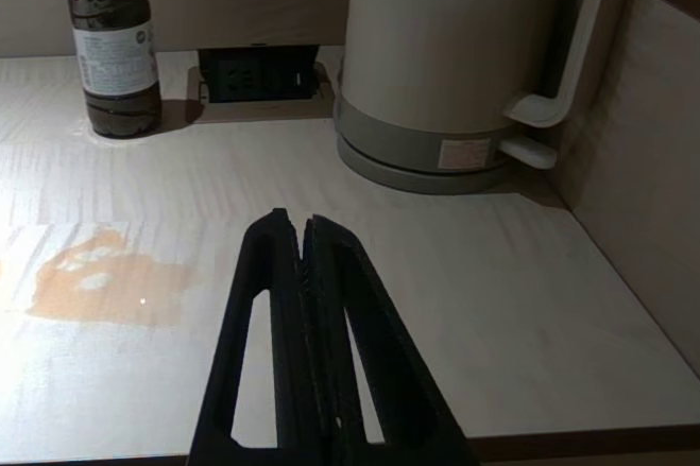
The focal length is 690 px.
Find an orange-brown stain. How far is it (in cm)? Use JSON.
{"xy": [104, 283], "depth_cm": 43.3}
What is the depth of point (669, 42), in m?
0.371
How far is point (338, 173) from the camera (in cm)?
53.7
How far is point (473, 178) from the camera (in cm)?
50.1
